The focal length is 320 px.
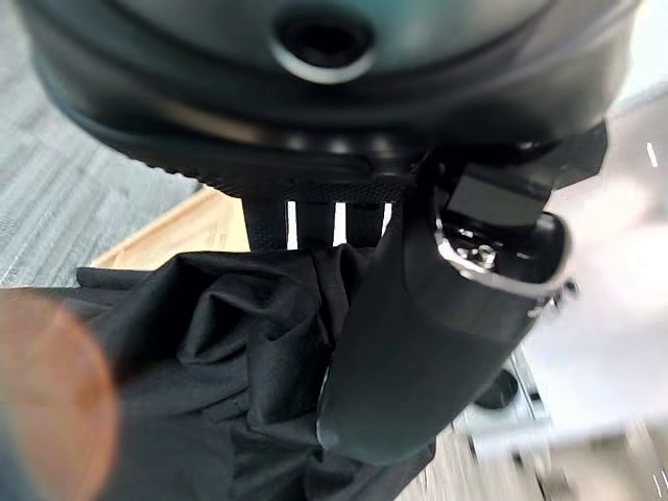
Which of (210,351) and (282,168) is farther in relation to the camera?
(210,351)

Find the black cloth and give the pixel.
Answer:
(219, 343)

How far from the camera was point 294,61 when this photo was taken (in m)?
0.043

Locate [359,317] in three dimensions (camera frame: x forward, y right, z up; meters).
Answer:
(0.068, 0.002, -0.012)

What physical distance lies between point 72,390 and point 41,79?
91mm

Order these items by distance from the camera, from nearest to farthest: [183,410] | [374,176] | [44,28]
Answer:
1. [44,28]
2. [374,176]
3. [183,410]

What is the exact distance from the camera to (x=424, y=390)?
0.220ft

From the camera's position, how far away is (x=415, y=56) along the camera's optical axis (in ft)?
0.137

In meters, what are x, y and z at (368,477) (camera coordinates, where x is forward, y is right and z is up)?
(0.096, 0.006, -0.065)

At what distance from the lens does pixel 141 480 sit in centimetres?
9.3

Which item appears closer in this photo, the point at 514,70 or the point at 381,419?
the point at 514,70

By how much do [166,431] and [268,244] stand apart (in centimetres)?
6.5

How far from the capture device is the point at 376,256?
6.5cm

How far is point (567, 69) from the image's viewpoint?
0.143 ft

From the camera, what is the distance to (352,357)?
0.071m

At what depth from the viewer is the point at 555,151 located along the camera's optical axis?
0.182 ft

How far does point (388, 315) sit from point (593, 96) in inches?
1.90
